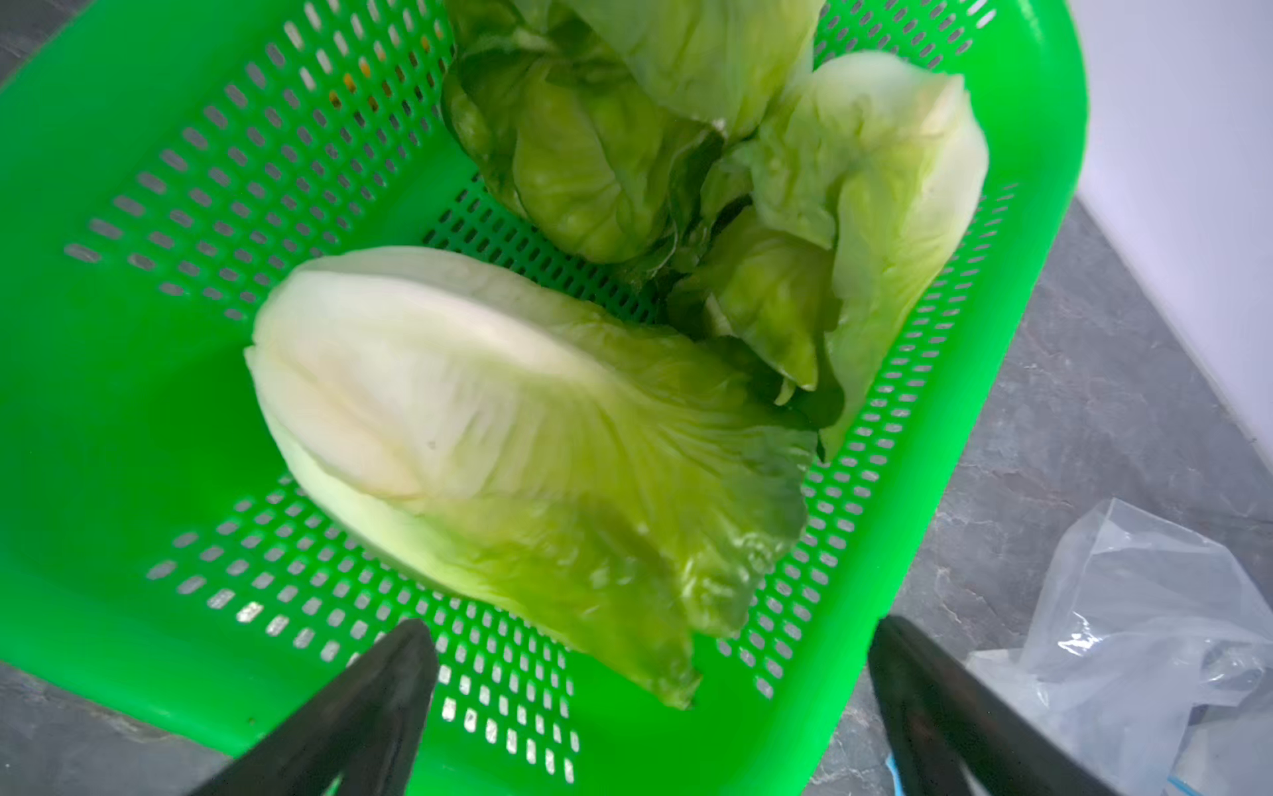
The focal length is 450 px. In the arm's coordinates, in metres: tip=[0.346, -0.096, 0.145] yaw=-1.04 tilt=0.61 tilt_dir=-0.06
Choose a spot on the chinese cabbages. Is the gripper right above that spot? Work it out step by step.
Chinese cabbages: pixel (518, 426)
Spot straight below the gripper: (597, 581)
Error right in the image ≈ -0.022 m
Error up in the image ≈ 0.042 m
Image right, in the arm's axes = (cos(yaw), sin(yaw)) = (cos(-1.04), sin(-1.04)) = (0.506, -0.862)
Image up, in the arm's axes = (-sin(yaw), cos(yaw)) = (0.862, 0.506)
Move = error right × image right + error up × image up = -0.022 × (0.506, -0.862) + 0.042 × (0.862, 0.506) = (0.025, 0.040) m
Goal = tip + move = (0.346, -0.096) + (0.025, 0.040) = (0.371, -0.056) m
Length of the move = √(0.025² + 0.040²) = 0.047 m
Lined up (within 0.02 m)? 0.047 ≥ 0.02, so no
